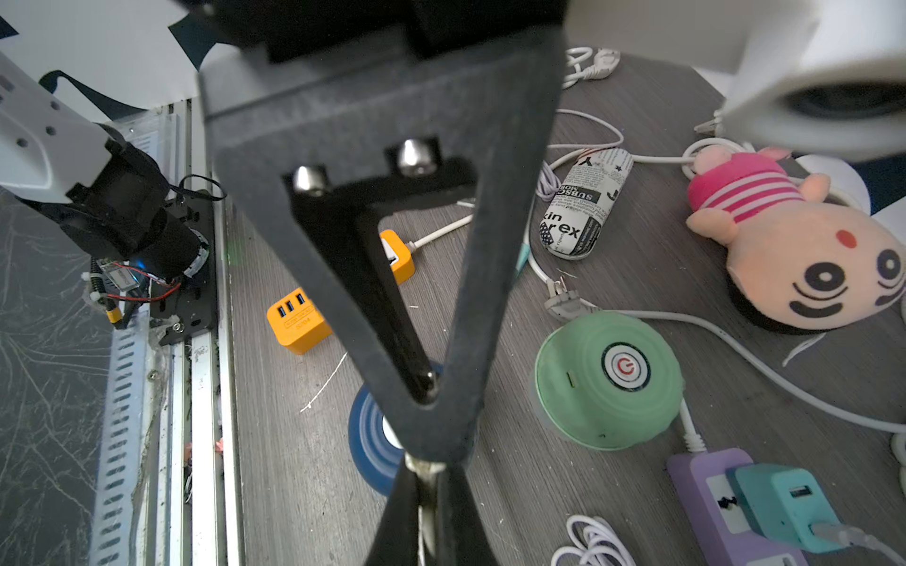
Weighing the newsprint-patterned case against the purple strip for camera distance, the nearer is the purple strip.
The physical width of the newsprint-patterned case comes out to 5.8 cm.
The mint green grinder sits 19.7 cm from the camera.
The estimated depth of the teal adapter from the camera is 19.9 cm.
